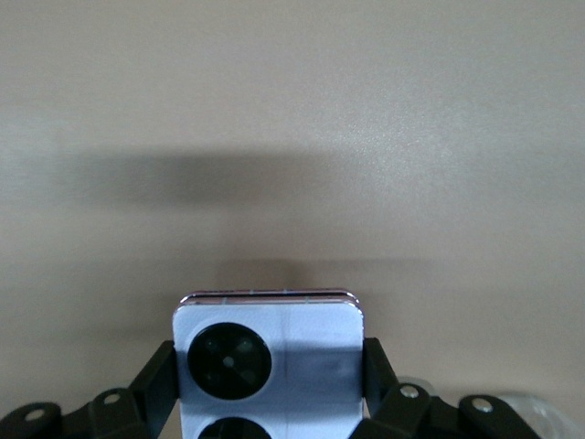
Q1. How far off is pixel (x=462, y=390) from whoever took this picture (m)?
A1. In camera coordinates, pixel (x=462, y=390) has a depth of 0.213 metres.

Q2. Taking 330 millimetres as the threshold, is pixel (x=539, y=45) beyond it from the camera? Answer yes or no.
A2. no

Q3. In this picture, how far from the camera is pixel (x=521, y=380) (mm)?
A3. The distance from the camera to pixel (x=521, y=380) is 211 millimetres.

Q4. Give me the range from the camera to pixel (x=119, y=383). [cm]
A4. The range from the camera to pixel (x=119, y=383) is 21.9 centimetres.

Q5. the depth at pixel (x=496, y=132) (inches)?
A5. The distance from the camera to pixel (x=496, y=132) is 7.5 inches.

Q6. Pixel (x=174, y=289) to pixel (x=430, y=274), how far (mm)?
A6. The straight-line distance between pixel (x=174, y=289) and pixel (x=430, y=274) is 150 millimetres.

